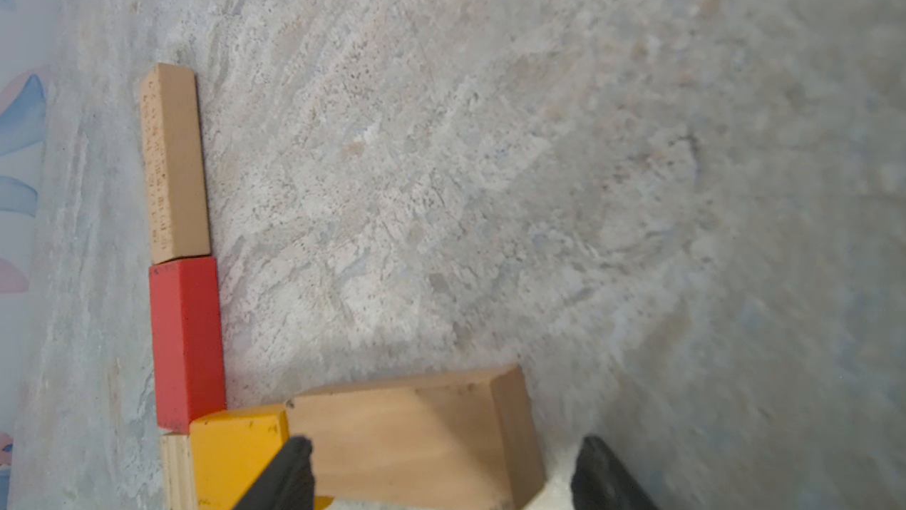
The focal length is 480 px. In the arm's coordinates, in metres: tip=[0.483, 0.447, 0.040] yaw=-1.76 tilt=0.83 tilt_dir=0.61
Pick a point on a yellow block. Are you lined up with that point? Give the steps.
Yellow block: at (234, 439)
Going straight down, the gripper lands at: (467, 454)
Gap right in the picture ≈ -0.092 m
Gap up in the picture ≈ -0.020 m, ignoring height (the point only appears above the landing spot because of the viewpoint)
Picture right, in the arm's axes = (cos(yaw), sin(yaw)) = (cos(-1.76), sin(-1.76)) = (-0.188, -0.982)
Picture up, in the arm's axes = (-sin(yaw), cos(yaw)) = (0.982, -0.188)
Move = gap right · picture right + gap up · picture up = -0.092 · (-0.188, -0.982) + (-0.020) · (0.982, -0.188) = (-0.002, 0.094) m
Goal = tip + move = (0.483, 0.447) + (-0.002, 0.094) = (0.481, 0.541) m
Distance to move = √((-0.002)² + 0.094²) = 0.094 m
Lined up (within 0.02 m)? 0.094 ≥ 0.02, so no
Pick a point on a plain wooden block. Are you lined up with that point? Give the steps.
Plain wooden block: at (429, 442)
Going straight down, the gripper lands at: (467, 454)
Gap right in the picture ≈ -0.011 m
Gap up in the picture ≈ 0.000 m
Picture right, in the arm's axes = (cos(yaw), sin(yaw)) = (cos(-1.76), sin(-1.76)) = (-0.188, -0.982)
Picture up, in the arm's axes = (-sin(yaw), cos(yaw)) = (0.982, -0.188)
Move = gap right · picture right + gap up · picture up = -0.011 · (-0.188, -0.982) + 0.000 · (0.982, -0.188) = (0.002, 0.011) m
Goal = tip + move = (0.483, 0.447) + (0.002, 0.011) = (0.485, 0.458) m
Distance to move = √(0.002² + 0.011²) = 0.011 m
Lined up (within 0.02 m)? 0.011 < 0.02, so yes
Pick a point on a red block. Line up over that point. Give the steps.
Red block: at (187, 317)
Going straight down, the gripper lands at: (467, 454)
Gap right in the picture ≈ -0.131 m
Gap up in the picture ≈ 0.012 m
Picture right, in the arm's axes = (cos(yaw), sin(yaw)) = (cos(-1.76), sin(-1.76)) = (-0.188, -0.982)
Picture up, in the arm's axes = (-sin(yaw), cos(yaw)) = (0.982, -0.188)
Move = gap right · picture right + gap up · picture up = -0.131 · (-0.188, -0.982) + 0.012 · (0.982, -0.188) = (0.036, 0.126) m
Goal = tip + move = (0.483, 0.447) + (0.036, 0.126) = (0.519, 0.573) m
Distance to move = √(0.036² + 0.126²) = 0.131 m
Lined up before moving (within 0.02 m)? 0.131 ≥ 0.02, so no
